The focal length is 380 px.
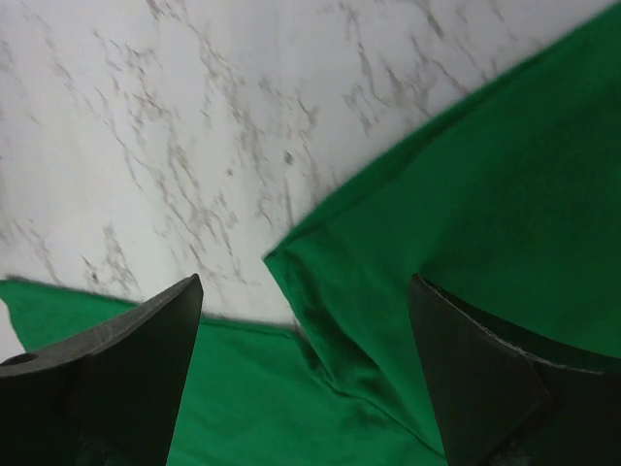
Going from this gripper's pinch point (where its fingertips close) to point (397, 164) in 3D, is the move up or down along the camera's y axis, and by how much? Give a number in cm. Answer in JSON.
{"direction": "up", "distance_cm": 4.9}

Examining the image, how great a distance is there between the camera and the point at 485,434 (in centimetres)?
8.7

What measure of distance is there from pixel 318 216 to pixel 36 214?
267 mm

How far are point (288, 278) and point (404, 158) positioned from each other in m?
0.080

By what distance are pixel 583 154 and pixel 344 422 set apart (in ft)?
0.527

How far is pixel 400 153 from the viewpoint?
0.152 meters

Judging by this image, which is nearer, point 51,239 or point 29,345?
point 51,239

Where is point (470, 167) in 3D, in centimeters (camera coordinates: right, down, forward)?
(5.9, -2.4, 13.9)

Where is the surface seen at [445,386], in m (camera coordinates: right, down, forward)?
(0.041, 0.045, 0.111)

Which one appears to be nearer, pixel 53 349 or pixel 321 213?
pixel 53 349

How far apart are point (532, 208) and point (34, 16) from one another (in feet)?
1.032

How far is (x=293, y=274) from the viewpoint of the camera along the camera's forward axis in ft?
0.615

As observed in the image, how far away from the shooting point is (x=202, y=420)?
0.260 meters

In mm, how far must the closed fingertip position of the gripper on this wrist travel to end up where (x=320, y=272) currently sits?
34

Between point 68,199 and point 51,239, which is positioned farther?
point 51,239

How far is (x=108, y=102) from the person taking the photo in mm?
233

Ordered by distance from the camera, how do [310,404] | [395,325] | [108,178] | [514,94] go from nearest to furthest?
[514,94] → [395,325] → [310,404] → [108,178]

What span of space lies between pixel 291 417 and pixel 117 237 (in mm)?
167

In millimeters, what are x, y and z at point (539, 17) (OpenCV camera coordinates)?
(74, -69, 120)

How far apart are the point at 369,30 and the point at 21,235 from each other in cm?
34.5

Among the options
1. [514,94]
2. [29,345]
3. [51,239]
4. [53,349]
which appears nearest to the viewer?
[53,349]

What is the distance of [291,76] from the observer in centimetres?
16.8

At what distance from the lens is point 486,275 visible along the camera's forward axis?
14.6cm

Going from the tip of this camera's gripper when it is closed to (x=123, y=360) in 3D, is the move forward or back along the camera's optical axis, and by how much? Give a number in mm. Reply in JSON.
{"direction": "back", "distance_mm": 62}

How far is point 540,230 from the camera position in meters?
0.133

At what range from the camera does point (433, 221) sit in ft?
0.493

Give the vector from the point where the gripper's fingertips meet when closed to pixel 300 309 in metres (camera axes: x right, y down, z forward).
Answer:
(-0.002, 0.016, 0.039)
